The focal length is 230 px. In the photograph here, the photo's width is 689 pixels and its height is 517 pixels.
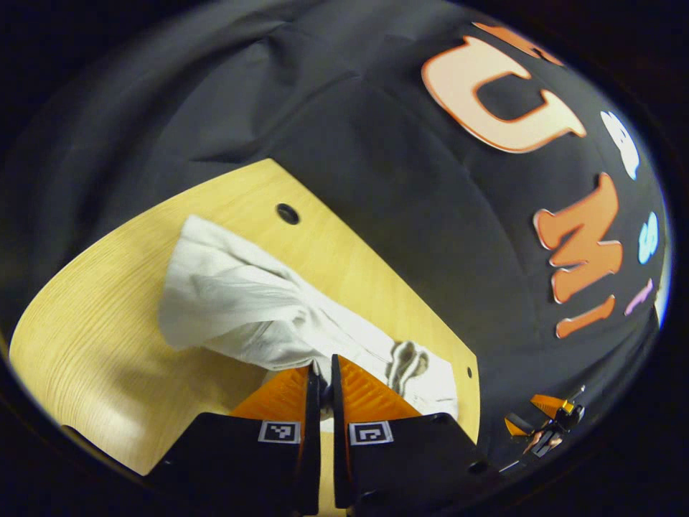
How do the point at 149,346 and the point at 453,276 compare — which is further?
the point at 453,276

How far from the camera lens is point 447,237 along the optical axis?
19.91 inches

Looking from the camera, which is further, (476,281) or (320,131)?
(476,281)

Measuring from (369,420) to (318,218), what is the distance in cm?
48.6

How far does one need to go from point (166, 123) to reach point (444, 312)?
95.5 centimetres

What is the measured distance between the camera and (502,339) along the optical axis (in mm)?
688

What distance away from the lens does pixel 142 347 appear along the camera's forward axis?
5.50 inches

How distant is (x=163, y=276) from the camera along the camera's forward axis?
20.1cm

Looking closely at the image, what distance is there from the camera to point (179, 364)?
0.154 m

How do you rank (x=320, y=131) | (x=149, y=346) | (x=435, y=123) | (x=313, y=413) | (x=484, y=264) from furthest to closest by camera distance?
(x=484, y=264) > (x=320, y=131) > (x=435, y=123) > (x=149, y=346) > (x=313, y=413)

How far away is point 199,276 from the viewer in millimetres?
201

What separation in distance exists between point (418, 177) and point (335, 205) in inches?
8.64

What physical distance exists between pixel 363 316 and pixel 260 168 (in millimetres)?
435

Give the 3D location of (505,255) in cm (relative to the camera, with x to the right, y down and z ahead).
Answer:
(40.2, -0.9, 46.9)

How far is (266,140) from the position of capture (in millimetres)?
440

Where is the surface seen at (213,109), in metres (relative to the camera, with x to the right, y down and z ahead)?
(-0.252, -0.344, 0.309)

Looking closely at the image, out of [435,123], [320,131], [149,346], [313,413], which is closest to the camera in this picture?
[313,413]

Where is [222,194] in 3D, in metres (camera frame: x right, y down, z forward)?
(-0.210, -0.129, 0.344)

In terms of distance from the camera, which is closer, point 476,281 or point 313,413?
point 313,413

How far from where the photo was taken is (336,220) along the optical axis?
568 millimetres

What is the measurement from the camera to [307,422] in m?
0.062

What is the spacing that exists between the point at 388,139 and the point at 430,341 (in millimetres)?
582

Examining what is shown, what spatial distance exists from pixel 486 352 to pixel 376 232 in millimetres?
794
